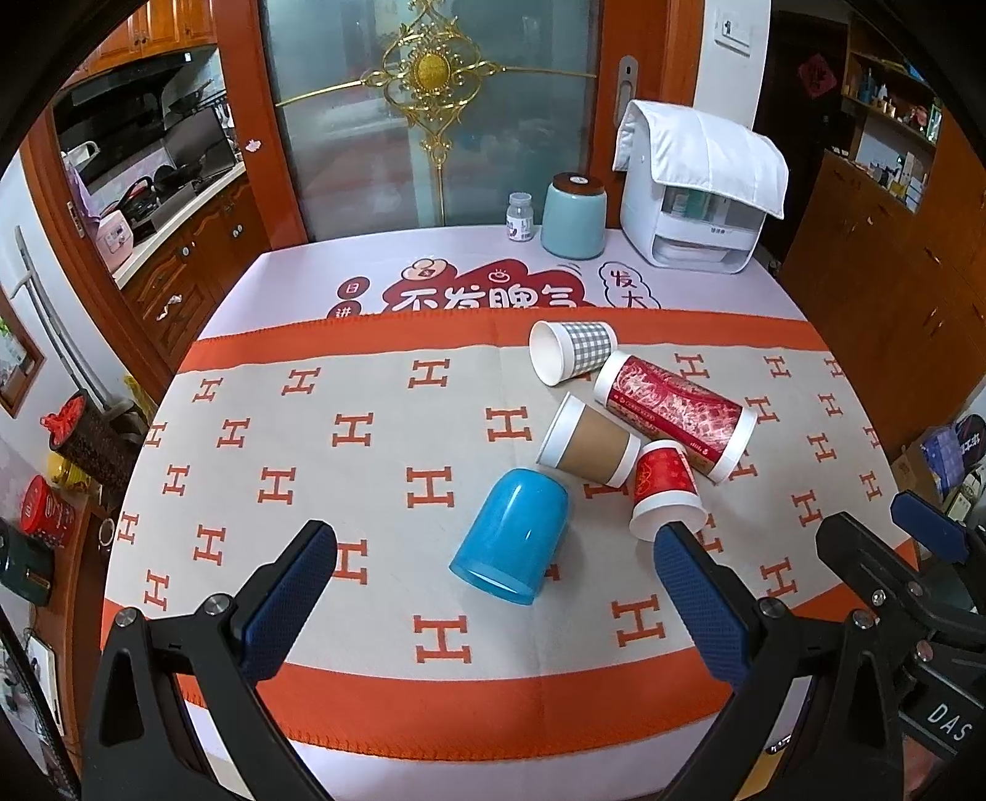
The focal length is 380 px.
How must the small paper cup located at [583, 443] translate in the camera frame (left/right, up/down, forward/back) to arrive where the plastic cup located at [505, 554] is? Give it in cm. left 7.4, down 8.2, back 6.0
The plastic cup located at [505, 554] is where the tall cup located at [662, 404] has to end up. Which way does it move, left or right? left
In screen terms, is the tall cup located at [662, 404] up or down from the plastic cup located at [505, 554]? up
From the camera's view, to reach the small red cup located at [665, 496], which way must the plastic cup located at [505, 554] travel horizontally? right
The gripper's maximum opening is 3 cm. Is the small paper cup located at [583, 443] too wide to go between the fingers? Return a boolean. True
